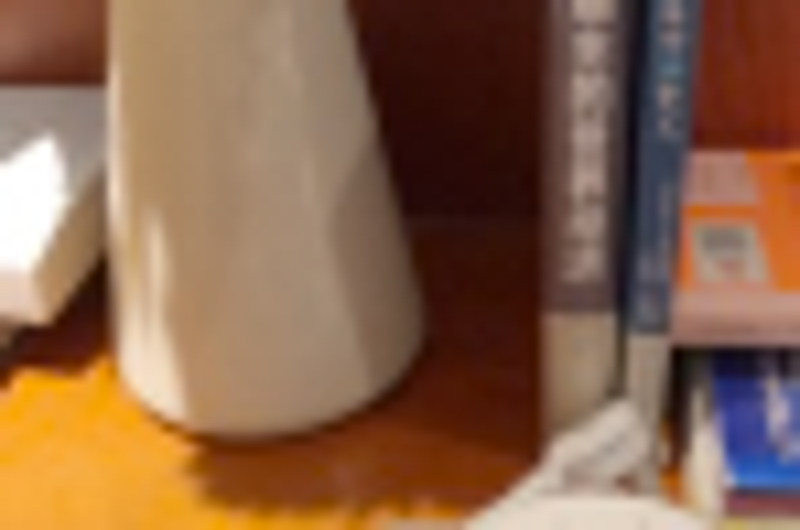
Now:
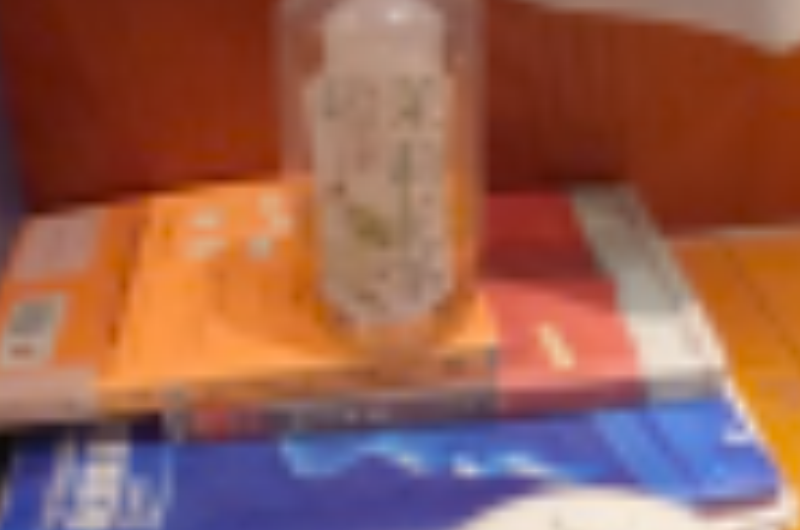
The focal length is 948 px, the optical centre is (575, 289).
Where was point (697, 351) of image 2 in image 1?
out of view
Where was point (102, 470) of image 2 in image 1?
out of view
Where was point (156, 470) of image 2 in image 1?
out of view
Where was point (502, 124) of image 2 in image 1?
out of view
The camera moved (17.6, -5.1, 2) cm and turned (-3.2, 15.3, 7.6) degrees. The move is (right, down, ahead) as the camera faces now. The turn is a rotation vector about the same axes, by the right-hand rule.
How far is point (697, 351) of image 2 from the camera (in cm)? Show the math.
Match in image 1: out of view, so can't triangulate
Estimated depth: about 37.1 cm
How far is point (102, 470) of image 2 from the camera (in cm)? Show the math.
Match in image 1: out of view, so can't triangulate
Estimated depth: about 31.4 cm
